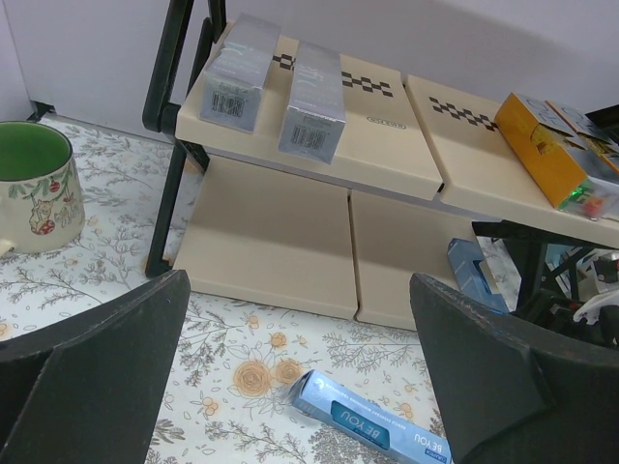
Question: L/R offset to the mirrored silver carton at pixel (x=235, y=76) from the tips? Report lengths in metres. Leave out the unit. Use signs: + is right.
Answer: -0.048

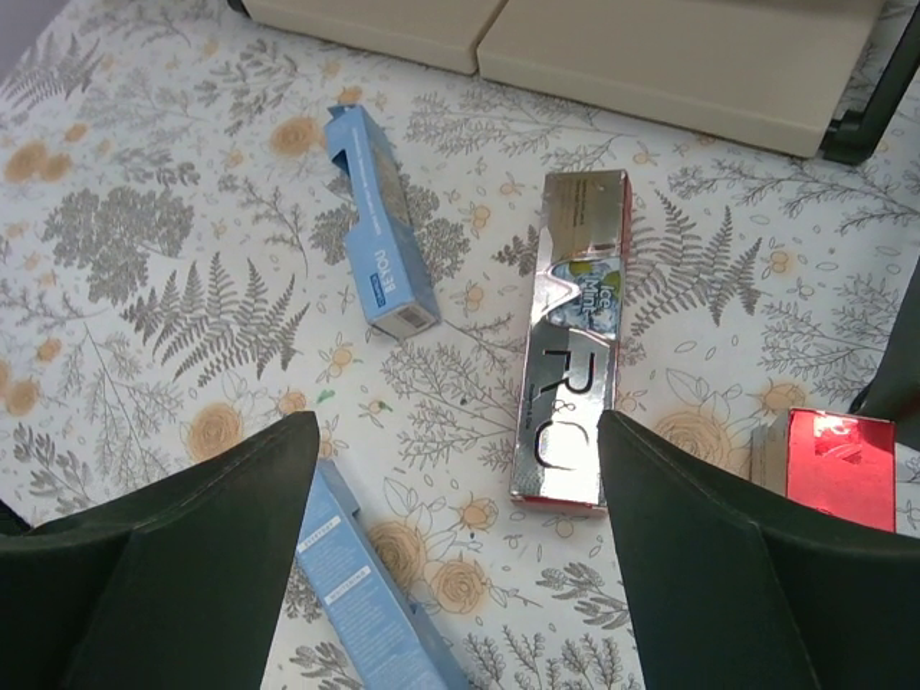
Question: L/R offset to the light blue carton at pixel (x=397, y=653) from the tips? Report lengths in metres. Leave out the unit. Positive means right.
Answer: -0.028

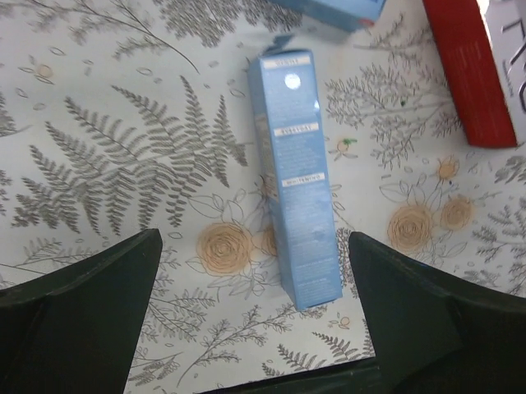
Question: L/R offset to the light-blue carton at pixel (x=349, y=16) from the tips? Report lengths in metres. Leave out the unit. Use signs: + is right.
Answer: +0.054

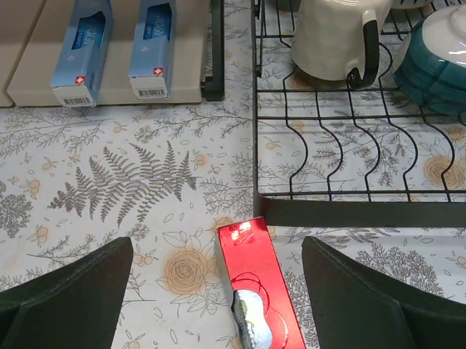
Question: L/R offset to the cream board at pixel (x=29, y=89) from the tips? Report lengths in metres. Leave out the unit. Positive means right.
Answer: -0.221

